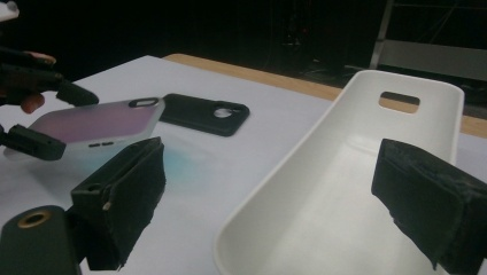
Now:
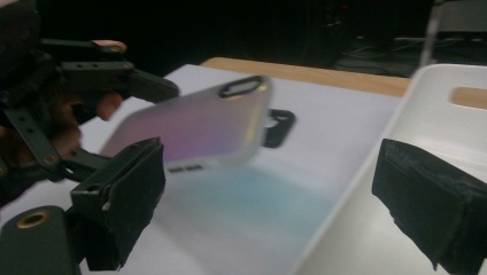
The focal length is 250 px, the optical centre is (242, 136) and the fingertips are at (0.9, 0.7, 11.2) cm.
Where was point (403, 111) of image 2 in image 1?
[336, 107]
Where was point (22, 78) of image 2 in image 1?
out of view
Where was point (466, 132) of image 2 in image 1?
[389, 131]
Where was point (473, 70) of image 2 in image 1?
[396, 77]
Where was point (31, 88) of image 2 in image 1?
out of view
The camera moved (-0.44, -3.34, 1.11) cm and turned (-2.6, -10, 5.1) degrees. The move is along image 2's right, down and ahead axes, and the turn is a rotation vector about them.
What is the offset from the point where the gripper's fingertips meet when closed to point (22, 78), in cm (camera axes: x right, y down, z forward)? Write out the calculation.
In image 1: out of view, so can't triangulate
Depth ≈ 15.6 cm
Right of the camera ≈ -13.9 cm
Down from the camera ≈ -3.7 cm
From the fingertips = (right, down, depth) - fingertips = (-13.9, -3.7, 15.6) - (0.9, 0.7, 11.2) = (-14.8, -4.4, 4.4) cm
Between the fingers? no
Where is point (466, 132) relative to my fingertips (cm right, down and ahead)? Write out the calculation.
In image 1: (389, 131)
Lens distortion: small
Without the rotation = (389, 131) rotated by (2.6, 10, -5.1) degrees = (454, 101)
Parallax in y = 101 - 132 = -31 px
Pixels from centre = 101 - 136 = -35 px
Depth = (focal length * move down - pixels from centre * move ahead) / parallax = (250 * (-3.34) - (-35) * 1.11) / (-31) = (-835 - (-38.85)) / (-31) = -796.15 / (-31) = 25.7 cm
Right of the camera ≈ 23.2 cm
Down from the camera ≈ -0.5 cm
From the fingertips = (right, down, depth) - fingertips = (23.2, -0.5, 25.7) - (0.9, 0.7, 11.2) = (22.3, -1.2, 14.5) cm
Between the fingers? no
